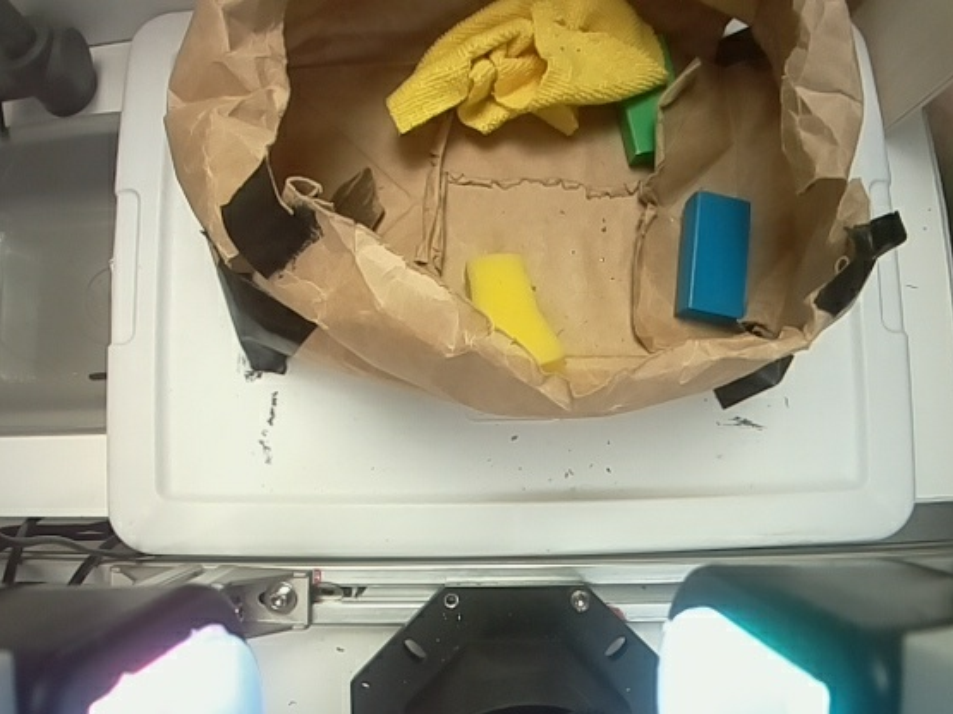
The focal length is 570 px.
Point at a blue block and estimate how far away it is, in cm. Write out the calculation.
Location: (715, 256)
Endpoints: (680, 255), (747, 259)
Span in the image = √((747 - 680)² + (259 - 255)²) = 67 px
Physical span ≈ 3.3 cm
Distance from the camera = focal length · physical span / span in the image = 570 · 3.3 / 67 = 28.1 cm
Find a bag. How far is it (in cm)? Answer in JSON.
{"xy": [382, 292], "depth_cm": 16.8}
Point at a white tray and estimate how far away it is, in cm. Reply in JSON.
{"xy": [483, 465], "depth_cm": 28.5}
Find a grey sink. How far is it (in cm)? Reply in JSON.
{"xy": [11, 292], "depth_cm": 36.4}
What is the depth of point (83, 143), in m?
0.322
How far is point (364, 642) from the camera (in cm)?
28.2
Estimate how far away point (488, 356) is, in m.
0.161
